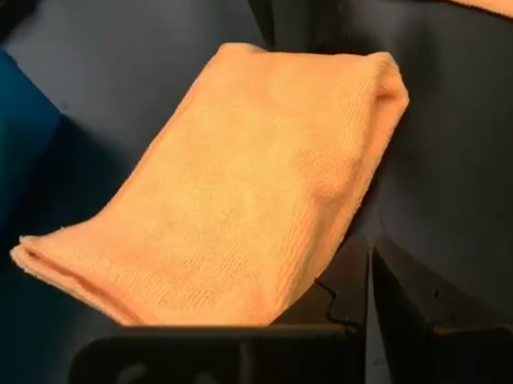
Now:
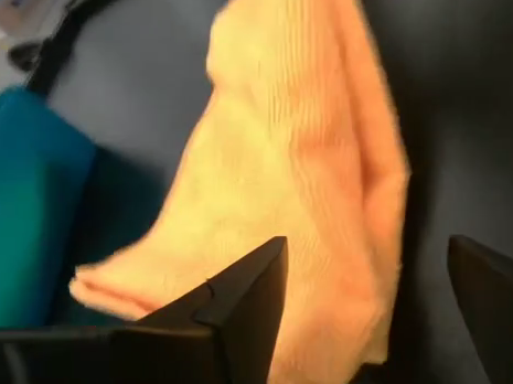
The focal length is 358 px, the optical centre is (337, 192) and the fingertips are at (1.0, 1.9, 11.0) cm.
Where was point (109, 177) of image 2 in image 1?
[71, 150]
